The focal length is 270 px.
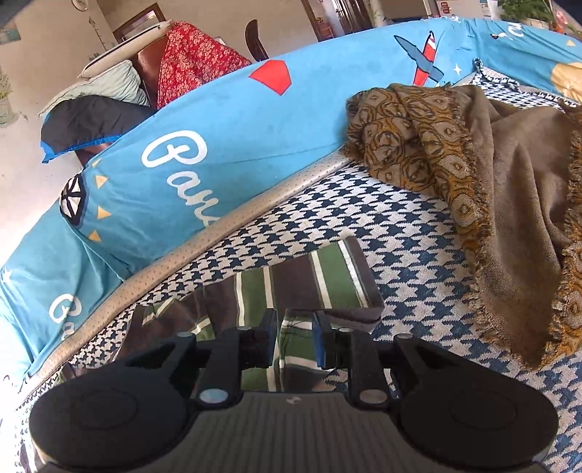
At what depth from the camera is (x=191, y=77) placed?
2.828 ft

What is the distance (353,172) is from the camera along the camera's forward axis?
33.4cm

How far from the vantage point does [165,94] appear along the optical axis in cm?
92.8

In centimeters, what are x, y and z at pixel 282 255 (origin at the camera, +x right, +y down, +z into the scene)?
(-1.0, 0.4, 27.7)

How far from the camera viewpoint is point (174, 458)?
3.5 cm

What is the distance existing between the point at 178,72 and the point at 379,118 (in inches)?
40.35

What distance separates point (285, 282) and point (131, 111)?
1109 millimetres

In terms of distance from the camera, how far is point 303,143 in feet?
1.188

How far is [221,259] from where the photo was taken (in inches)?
12.03

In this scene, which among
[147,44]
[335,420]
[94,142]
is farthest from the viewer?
[94,142]

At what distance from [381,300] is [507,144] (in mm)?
213

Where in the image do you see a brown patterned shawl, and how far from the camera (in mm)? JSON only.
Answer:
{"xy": [491, 182], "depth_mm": 195}

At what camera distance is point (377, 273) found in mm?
226

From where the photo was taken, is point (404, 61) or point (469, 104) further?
point (404, 61)

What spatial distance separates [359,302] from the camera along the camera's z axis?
0.696 feet

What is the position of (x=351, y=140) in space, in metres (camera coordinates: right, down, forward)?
(0.079, -0.148, 0.333)

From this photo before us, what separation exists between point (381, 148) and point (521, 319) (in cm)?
22.3

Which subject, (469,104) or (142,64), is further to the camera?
(142,64)
